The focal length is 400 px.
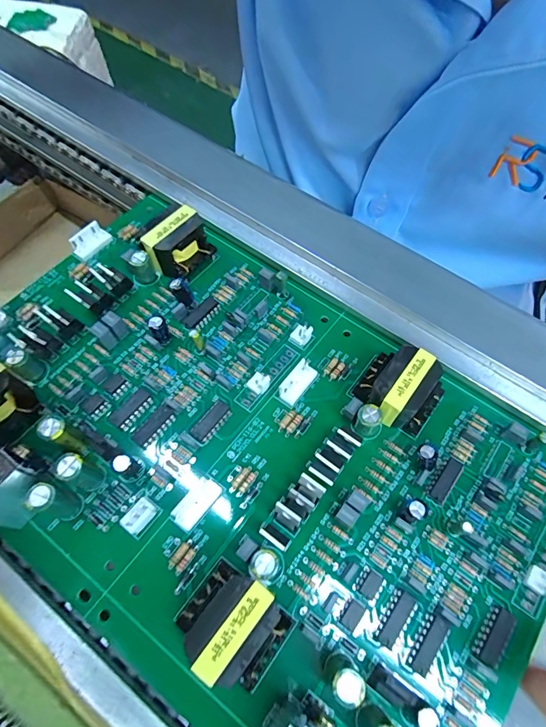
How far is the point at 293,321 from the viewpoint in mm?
195

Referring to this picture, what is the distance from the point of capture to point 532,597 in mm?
135

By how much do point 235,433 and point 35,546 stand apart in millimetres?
85

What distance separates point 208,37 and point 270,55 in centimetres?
189.9

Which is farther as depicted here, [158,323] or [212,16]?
[212,16]

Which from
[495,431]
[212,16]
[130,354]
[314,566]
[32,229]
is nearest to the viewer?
[314,566]

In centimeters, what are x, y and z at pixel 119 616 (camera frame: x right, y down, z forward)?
(-5.3, 9.0, 13.6)

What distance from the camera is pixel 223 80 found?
178.1cm

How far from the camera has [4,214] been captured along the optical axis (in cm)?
34.3

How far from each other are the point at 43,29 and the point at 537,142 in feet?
3.300

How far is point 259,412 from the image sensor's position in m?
0.173

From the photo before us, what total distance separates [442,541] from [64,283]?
208 mm

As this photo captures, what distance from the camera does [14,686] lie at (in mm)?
116

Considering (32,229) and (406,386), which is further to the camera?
(32,229)

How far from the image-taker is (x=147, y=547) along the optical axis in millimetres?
147

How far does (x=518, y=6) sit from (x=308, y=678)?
0.754 ft

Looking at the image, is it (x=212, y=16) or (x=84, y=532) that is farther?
(x=212, y=16)

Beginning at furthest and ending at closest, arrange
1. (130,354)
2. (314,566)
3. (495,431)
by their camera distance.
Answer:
1. (130,354)
2. (495,431)
3. (314,566)

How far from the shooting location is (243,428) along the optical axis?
169 mm

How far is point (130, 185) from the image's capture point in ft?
0.810

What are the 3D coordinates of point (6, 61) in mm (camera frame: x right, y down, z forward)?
(-167, -187, 280)

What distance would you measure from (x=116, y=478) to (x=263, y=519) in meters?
0.061

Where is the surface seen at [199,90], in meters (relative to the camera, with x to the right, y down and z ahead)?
(-0.296, -1.104, 1.775)
